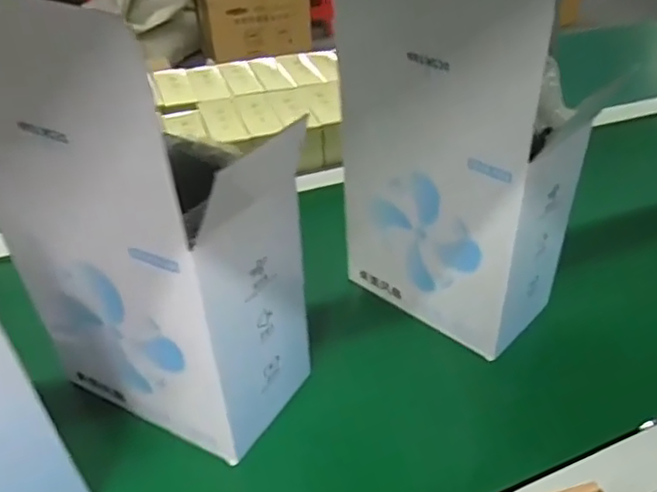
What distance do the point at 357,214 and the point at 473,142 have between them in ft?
0.483

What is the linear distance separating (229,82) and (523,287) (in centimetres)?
49.2

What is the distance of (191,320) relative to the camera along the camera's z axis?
339mm

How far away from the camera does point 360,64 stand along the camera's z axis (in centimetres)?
41.6

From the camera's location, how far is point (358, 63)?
41.6cm

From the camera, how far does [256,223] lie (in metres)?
0.340

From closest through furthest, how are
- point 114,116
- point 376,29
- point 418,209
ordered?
point 114,116
point 376,29
point 418,209

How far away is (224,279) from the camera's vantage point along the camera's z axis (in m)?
0.338

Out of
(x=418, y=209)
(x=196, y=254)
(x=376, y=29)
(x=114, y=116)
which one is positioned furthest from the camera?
(x=418, y=209)

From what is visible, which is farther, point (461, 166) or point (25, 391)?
point (461, 166)

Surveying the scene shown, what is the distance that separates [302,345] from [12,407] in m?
0.186

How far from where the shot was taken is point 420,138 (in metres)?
0.414

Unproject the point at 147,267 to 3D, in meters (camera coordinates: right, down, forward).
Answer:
(-0.095, 0.011, 0.330)

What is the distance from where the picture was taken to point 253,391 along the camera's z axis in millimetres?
409

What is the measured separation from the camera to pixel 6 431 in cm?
33.1

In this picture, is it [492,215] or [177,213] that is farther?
[492,215]

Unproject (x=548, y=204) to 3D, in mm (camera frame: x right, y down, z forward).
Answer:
(158, -30, 412)

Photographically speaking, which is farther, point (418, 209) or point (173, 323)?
point (418, 209)

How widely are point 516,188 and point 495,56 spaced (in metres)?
0.085

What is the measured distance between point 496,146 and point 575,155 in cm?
7.7

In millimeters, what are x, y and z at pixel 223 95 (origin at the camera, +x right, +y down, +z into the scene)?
(-127, -186, 756)

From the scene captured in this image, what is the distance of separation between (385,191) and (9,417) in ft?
0.931

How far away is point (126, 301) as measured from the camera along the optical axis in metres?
0.361
